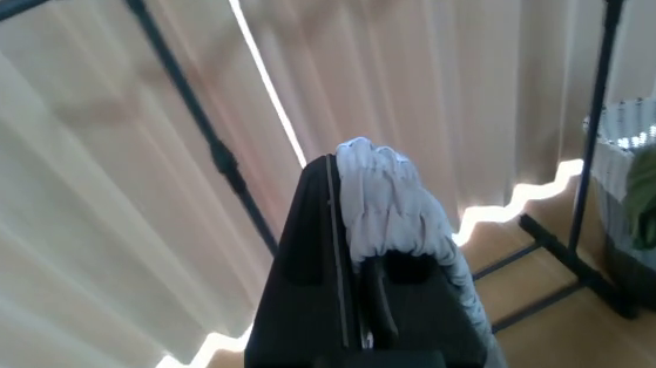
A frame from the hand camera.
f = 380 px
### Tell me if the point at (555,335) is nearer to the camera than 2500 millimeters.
Yes

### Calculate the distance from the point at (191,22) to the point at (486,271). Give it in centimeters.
Just about 108.0 centimeters.

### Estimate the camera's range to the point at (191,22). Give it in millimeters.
I'd say 696 millimeters.

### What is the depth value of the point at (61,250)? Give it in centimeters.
Maybe 83.0 centimeters.

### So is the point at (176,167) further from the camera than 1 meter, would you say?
No

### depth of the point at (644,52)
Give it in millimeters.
Its depth is about 1162 millimeters.

